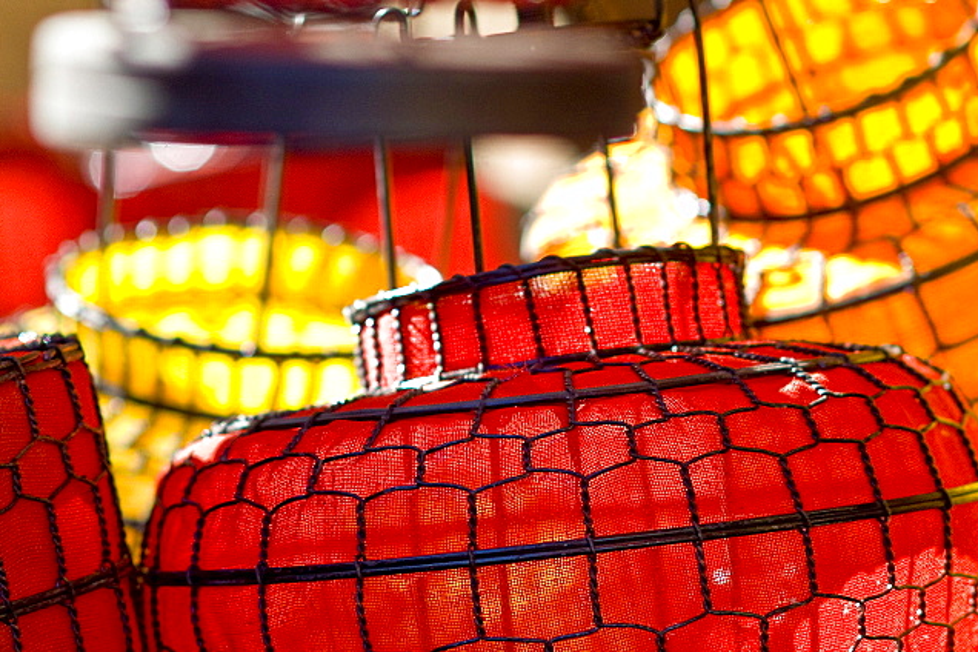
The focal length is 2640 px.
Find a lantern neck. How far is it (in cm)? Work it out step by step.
Pixel: (551, 312)
Endpoints: (360, 340), (741, 282)
Span in the image = √((741 − 360)² + (340 − 282)²) = 385 px
Actual span ≈ 10.1 cm
Distance from the camera = focal length × actual span ÷ span in the image = 2640 × 10.1 ÷ 385 = 69.3 cm
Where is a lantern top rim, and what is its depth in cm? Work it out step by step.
Pixel: (543, 271)
Endpoints: (346, 308), (746, 256)
Span in the image = √((746 − 346)² + (308 − 256)²) = 403 px
Actual span ≈ 10.5 cm
Distance from the camera = focal length × actual span ÷ span in the image = 2640 × 10.5 ÷ 403 = 68.8 cm
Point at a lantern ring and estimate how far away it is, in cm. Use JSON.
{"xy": [588, 543], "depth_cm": 62.4}
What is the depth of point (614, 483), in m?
0.629
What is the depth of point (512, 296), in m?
0.684
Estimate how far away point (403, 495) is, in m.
0.629
